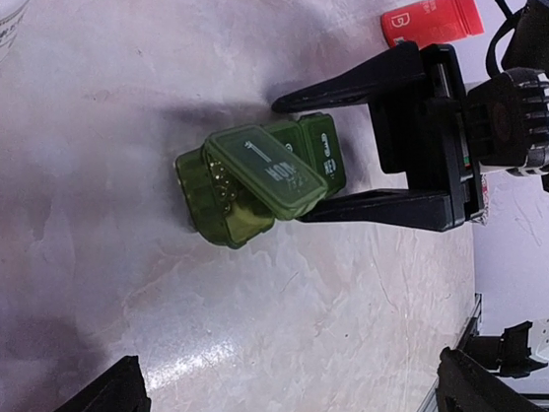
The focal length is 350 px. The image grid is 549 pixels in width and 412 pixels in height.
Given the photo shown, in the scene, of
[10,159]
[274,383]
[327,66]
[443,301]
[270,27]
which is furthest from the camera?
[443,301]

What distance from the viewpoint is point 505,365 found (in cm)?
44.1

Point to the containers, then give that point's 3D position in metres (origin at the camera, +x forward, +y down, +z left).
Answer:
(312, 145), at (0.163, -0.029, -0.018)

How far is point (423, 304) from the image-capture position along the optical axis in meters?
0.347

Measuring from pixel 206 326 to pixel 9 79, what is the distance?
118 mm

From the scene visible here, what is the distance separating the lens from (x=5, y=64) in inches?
3.22

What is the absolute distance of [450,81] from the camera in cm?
16.5

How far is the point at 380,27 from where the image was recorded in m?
0.333

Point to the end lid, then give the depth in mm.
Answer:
(266, 170), 115 mm

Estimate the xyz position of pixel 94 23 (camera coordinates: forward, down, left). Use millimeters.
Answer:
(106, -68, 68)

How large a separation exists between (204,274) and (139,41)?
0.321 ft

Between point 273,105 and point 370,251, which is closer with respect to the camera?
point 273,105

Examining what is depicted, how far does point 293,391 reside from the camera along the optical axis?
0.566 ft

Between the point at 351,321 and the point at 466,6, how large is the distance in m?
0.316

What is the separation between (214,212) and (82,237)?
0.047 m

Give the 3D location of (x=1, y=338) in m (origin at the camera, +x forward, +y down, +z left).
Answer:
(0.076, 0.039, 0.082)

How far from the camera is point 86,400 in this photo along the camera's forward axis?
67 mm

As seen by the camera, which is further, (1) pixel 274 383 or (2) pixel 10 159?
(1) pixel 274 383

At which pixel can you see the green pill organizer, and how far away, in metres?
(212, 199), 0.121 metres

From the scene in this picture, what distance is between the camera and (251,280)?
0.158 m
